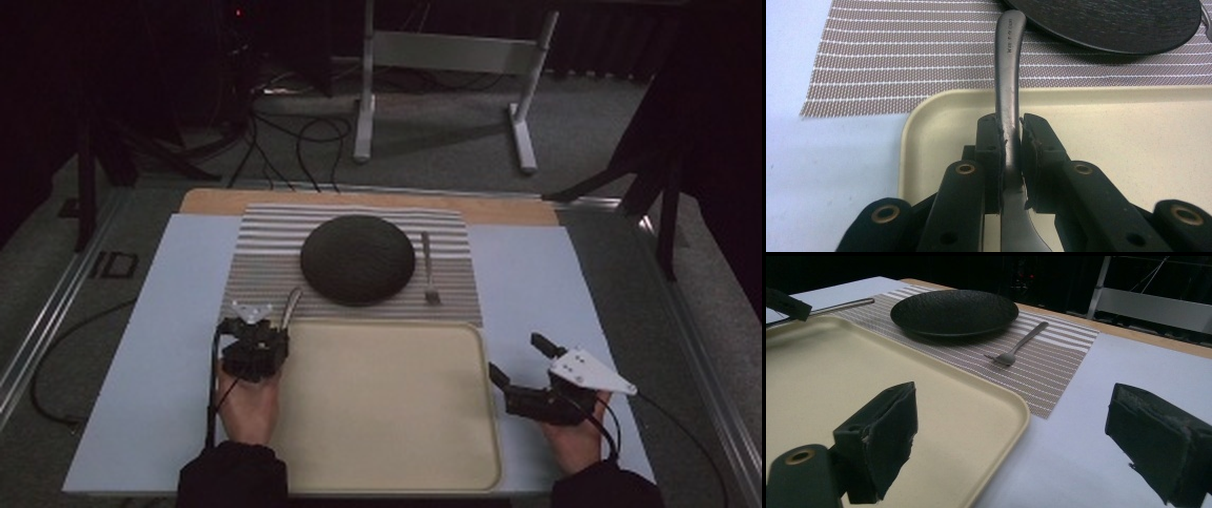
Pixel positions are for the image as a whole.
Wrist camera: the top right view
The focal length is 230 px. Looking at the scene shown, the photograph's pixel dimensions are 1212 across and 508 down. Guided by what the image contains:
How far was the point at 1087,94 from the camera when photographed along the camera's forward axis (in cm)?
16.1

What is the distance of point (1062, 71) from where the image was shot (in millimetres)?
183

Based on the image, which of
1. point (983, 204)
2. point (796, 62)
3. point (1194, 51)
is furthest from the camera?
point (1194, 51)

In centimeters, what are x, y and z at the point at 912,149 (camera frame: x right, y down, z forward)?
(-4.4, 1.3, 13.0)

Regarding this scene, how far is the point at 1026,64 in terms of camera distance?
0.181m

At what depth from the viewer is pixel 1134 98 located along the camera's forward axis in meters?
0.170

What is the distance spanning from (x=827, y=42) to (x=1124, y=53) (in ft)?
0.720

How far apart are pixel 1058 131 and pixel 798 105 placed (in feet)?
0.550

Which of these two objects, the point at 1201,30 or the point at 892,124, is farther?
the point at 1201,30

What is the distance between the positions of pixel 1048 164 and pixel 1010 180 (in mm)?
20

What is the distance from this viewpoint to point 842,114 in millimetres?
143

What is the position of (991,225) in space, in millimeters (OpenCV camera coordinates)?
(1, 46, 105)

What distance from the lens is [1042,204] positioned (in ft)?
0.255

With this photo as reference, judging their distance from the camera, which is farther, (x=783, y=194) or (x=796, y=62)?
(x=796, y=62)

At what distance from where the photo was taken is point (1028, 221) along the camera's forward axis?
83 millimetres

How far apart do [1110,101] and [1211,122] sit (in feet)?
0.275

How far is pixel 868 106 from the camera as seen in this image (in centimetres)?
14.8
